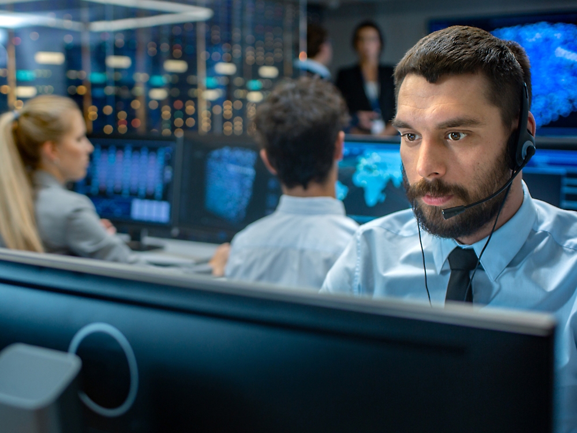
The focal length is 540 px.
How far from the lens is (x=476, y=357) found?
1.28ft

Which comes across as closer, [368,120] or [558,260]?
[558,260]

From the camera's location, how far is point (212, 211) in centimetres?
231

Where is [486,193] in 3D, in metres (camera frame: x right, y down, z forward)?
(0.33, -0.04, 0.89)

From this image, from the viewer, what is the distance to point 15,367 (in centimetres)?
55

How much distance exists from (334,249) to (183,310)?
1.03 m

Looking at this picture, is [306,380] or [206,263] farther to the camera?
[206,263]

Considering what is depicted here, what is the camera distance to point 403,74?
3.09 ft

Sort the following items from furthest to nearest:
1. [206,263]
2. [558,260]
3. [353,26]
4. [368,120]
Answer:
[353,26], [368,120], [206,263], [558,260]

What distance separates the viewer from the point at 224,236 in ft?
8.15

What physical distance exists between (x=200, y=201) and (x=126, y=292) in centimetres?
185

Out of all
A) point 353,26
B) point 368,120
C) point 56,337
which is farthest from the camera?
point 353,26

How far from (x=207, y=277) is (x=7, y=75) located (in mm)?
4518

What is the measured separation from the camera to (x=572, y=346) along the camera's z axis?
2.79ft

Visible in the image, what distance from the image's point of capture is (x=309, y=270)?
1.50 metres

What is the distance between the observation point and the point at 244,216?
2213mm

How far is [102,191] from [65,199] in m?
0.60

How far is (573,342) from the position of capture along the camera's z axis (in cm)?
86

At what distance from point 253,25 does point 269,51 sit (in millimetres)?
292

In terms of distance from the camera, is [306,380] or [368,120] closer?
[306,380]

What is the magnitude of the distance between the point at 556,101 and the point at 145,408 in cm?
476

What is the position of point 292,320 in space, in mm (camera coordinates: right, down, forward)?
(4, 85, 444)

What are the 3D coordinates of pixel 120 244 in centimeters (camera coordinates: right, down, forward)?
(-64, 11, 208)
